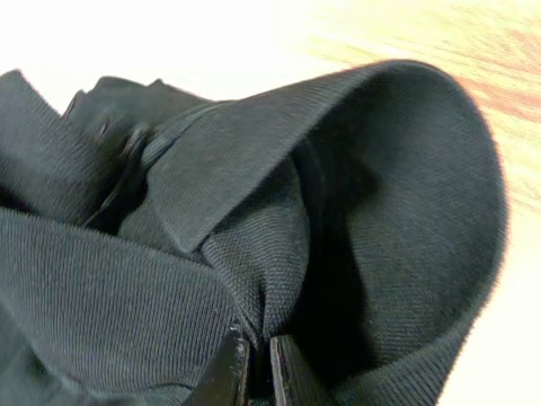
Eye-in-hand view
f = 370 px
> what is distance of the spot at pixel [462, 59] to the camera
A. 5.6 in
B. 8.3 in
B.
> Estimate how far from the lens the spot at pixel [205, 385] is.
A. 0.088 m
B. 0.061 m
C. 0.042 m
B.
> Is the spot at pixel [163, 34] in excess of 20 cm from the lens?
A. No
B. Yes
B.
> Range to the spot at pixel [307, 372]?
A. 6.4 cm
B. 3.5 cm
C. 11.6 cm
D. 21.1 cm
A.
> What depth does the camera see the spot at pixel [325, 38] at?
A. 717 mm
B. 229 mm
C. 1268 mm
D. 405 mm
B.
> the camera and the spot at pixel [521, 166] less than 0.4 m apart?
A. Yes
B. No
A.
